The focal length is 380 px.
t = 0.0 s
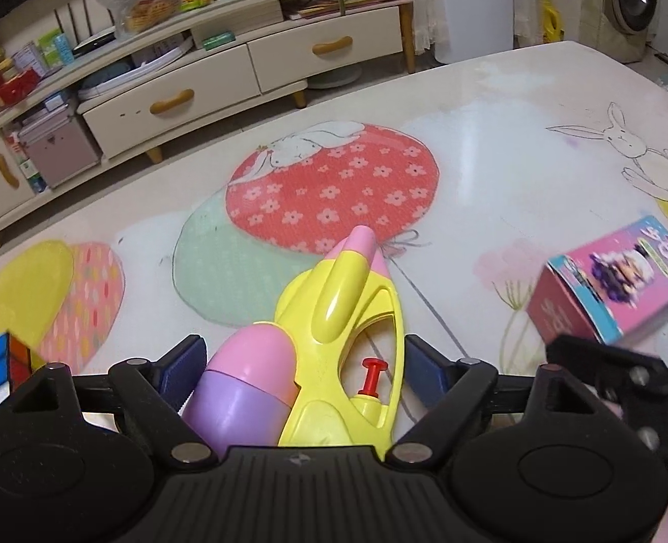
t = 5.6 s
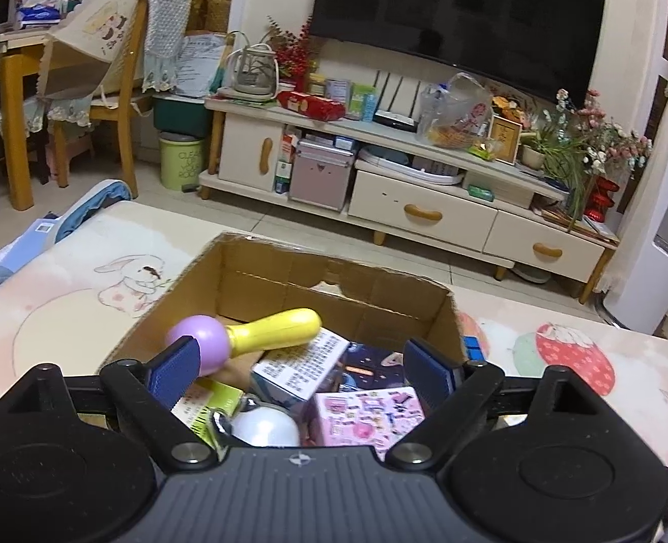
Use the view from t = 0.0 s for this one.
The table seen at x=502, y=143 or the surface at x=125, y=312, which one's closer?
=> The surface at x=125, y=312, it seems.
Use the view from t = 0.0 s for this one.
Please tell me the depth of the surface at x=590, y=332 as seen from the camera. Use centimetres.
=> Around 11.2 cm.
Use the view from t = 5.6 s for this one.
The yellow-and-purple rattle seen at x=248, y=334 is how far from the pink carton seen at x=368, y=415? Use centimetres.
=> My estimate is 9.0 cm.
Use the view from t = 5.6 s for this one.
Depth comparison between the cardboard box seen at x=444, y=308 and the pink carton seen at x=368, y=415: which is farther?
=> I'd go with the cardboard box.
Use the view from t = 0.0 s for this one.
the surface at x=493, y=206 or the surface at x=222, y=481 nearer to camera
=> The surface at x=222, y=481 is nearer the lens.
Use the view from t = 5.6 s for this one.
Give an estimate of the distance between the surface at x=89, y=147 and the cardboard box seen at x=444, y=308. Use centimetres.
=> Best guess: 192.2 cm.
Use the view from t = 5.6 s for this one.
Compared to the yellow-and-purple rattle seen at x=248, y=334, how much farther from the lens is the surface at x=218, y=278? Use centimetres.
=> It's 9.2 cm farther away.
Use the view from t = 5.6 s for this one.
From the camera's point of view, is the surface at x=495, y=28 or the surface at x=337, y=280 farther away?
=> That's the surface at x=495, y=28.
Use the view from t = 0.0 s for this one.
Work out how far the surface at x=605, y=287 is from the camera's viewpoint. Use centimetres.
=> Looks like 11.9 cm.
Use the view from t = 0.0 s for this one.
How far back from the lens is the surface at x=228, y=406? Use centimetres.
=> Approximately 11.4 cm.
